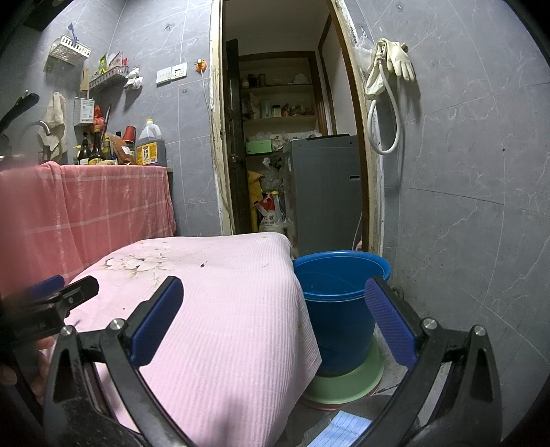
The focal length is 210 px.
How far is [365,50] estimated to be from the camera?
2.209ft

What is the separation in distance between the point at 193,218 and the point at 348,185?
3.094 feet

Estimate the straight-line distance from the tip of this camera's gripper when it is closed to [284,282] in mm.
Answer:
165

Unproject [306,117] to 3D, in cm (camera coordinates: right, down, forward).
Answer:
(37.0, -106.2, 201.8)

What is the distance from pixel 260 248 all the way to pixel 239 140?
4.829ft

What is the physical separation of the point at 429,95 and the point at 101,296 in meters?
1.059

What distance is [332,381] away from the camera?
411 mm

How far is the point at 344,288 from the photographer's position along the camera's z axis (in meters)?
0.582

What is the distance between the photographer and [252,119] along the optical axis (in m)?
2.020

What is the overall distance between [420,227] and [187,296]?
876mm

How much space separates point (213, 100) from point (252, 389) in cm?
101.6

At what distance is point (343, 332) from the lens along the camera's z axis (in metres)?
0.374

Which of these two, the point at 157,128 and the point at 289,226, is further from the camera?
the point at 289,226

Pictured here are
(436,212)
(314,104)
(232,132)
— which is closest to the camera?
(436,212)

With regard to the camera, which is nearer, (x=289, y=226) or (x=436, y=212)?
(x=436, y=212)

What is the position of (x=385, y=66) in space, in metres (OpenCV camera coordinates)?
(0.492, -0.651, 0.629)

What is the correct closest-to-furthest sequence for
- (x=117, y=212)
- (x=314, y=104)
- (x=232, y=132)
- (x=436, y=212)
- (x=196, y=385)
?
1. (x=196, y=385)
2. (x=117, y=212)
3. (x=436, y=212)
4. (x=232, y=132)
5. (x=314, y=104)

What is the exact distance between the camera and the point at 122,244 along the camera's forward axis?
525 mm

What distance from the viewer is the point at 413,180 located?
74.8 centimetres

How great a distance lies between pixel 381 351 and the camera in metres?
0.467

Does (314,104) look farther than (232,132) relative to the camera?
Yes

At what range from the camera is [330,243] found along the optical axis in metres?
1.343

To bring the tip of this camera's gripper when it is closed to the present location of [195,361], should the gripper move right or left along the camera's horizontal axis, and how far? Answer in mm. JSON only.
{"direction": "left", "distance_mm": 69}

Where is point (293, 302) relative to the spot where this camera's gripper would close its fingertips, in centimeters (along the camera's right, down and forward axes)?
(2.8, 7.5, 13.5)

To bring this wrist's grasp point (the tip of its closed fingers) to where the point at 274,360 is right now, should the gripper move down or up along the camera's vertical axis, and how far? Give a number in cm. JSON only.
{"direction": "down", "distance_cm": 10.1}

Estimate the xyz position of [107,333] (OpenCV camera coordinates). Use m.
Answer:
(-0.061, 0.043, 0.051)

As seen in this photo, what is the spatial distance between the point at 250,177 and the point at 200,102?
3.336 feet
